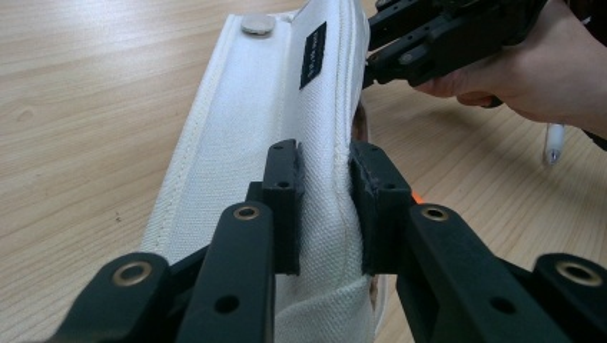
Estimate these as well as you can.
what depth is the surface at <410, 149> at
In cm, please. Digits only. 24
From the camera's point of view, is the surface at <23, 23> or the surface at <138, 193> farther away? surface at <23, 23>
How far does the surface at <414, 103> lie from the point of view of this shot in cm? Digits only. 27
